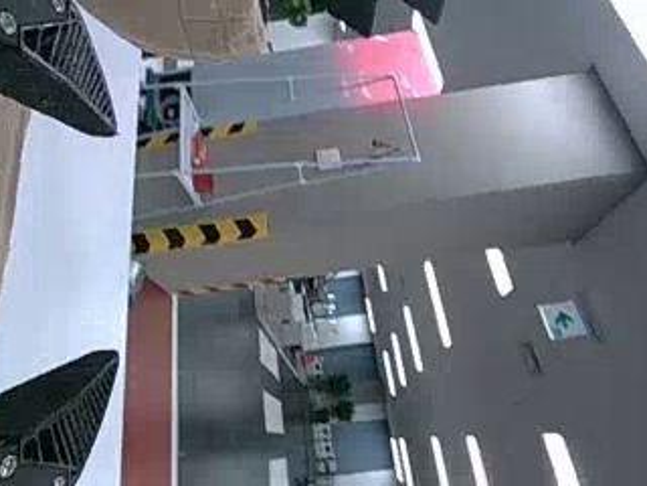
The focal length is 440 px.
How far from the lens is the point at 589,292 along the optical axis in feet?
9.54

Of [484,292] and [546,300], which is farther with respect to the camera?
[484,292]

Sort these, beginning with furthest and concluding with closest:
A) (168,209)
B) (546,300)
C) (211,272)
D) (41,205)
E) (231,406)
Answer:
(231,406), (546,300), (211,272), (168,209), (41,205)

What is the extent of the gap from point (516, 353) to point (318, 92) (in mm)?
3033

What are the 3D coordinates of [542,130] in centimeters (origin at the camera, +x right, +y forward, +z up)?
(113.7, 236.7, 58.5)

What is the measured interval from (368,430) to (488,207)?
13092mm

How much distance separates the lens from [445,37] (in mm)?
4804

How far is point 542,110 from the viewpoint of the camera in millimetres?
2416

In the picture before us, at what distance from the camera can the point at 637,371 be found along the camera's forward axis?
2.57 metres

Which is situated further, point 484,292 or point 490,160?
point 484,292

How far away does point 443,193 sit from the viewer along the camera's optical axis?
225.6cm

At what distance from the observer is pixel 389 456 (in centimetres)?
1363.5

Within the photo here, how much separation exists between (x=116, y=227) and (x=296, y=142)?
201.4 centimetres

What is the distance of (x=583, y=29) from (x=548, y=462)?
10.871 feet

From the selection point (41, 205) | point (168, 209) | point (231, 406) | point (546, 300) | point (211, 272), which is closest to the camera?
point (41, 205)

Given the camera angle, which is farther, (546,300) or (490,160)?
(546,300)

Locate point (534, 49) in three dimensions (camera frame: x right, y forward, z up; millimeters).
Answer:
(1448, 3118, 1332)

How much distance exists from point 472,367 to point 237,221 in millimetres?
4277

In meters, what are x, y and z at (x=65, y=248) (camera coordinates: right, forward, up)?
(-0.240, 0.389, -0.005)

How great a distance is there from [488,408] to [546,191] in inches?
140.67

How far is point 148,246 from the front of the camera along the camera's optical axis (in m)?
2.26

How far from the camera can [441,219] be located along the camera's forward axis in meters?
2.45

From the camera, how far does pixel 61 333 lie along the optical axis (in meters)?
0.36
